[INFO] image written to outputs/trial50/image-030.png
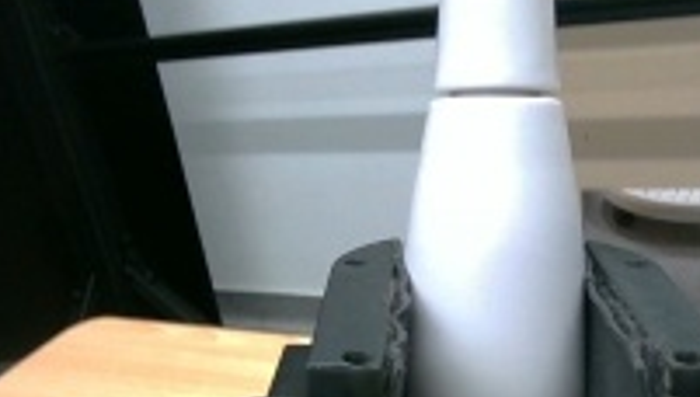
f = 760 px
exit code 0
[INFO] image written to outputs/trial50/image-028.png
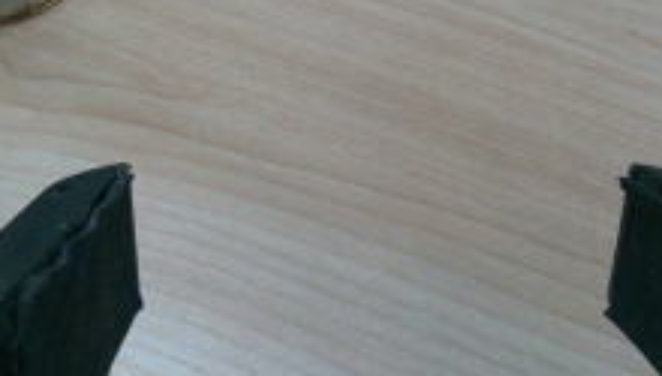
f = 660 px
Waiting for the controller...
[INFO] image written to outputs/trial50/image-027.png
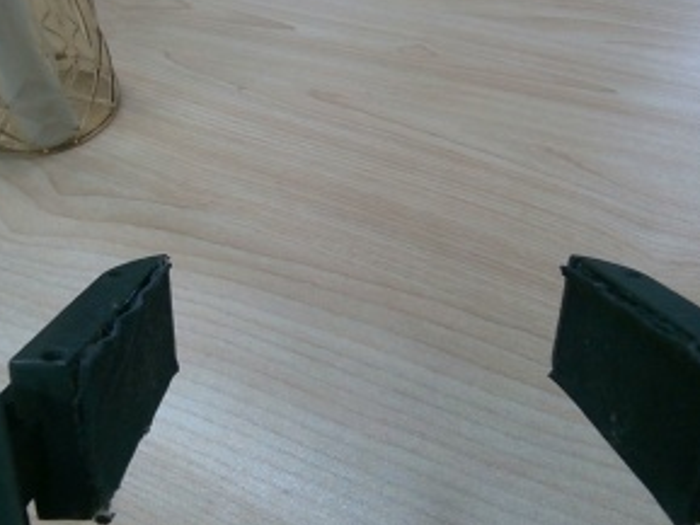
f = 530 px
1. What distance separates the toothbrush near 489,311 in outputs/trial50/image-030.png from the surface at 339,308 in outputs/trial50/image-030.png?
Approximately 0.7 in
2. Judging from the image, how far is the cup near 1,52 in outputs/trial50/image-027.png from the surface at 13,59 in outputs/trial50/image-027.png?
Approximately 0.2 in
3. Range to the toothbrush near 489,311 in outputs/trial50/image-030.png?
Approximately 3.5 in
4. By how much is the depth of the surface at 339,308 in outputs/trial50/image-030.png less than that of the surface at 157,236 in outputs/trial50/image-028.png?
3.9 in
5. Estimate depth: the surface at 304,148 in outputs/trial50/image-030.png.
Approximately 60.1 in
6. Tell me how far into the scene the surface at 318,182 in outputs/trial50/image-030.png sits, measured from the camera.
Approximately 60.5 in
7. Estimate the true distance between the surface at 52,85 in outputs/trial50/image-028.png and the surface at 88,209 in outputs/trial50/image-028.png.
Approximately 6.1 in
